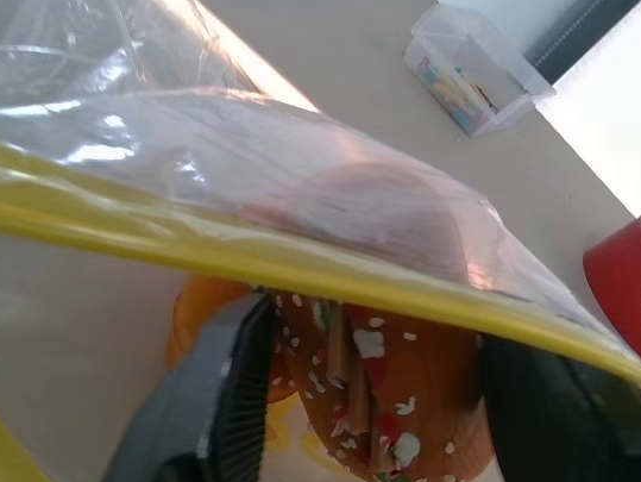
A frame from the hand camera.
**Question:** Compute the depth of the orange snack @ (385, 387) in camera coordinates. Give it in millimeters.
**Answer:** 78

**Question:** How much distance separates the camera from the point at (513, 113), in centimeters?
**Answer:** 36.3

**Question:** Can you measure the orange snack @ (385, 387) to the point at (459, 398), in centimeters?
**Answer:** 1.5

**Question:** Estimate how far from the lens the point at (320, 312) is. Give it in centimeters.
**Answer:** 8.5

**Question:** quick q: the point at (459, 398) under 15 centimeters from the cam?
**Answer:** yes

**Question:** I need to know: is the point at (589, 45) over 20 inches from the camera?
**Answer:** yes

